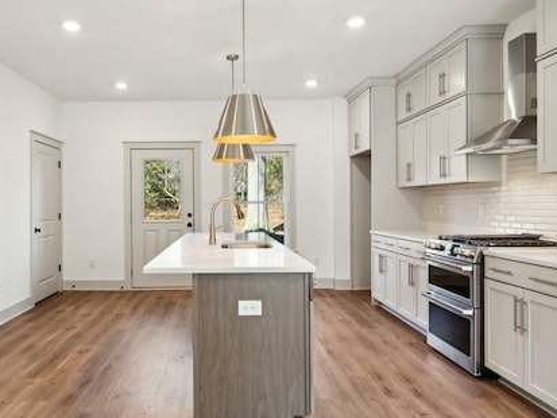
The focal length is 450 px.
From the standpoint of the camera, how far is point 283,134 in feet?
21.4

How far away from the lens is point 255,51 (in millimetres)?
4376

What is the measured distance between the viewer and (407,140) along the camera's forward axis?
210 inches

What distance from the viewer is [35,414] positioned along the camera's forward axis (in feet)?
8.18

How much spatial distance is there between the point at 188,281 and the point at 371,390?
3.85 metres

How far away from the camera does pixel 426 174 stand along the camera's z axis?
4.90 m

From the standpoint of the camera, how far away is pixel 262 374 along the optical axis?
8.02ft

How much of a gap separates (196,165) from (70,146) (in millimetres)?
1838

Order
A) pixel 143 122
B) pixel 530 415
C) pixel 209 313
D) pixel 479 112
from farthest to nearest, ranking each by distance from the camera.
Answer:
pixel 143 122, pixel 479 112, pixel 530 415, pixel 209 313

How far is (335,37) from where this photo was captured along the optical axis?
4110 mm

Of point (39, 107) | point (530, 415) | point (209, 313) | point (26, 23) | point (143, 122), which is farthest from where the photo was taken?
point (143, 122)

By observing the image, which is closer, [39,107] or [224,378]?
[224,378]

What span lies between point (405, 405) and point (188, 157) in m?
4.49

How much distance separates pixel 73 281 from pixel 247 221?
266 centimetres

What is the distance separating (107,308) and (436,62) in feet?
14.6

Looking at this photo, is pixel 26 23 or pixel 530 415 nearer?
pixel 530 415

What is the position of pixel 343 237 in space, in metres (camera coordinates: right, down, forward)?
(0.88, 0.40, 6.54)

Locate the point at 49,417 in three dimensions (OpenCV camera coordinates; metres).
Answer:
(-1.32, 1.21, 2.47)

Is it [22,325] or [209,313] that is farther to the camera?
[22,325]

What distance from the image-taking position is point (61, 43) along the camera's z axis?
3870 mm

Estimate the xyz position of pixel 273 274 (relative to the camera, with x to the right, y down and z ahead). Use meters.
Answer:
(-0.04, 0.35, 2.45)

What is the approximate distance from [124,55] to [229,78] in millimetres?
1385

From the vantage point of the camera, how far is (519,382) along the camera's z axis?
3.03 m
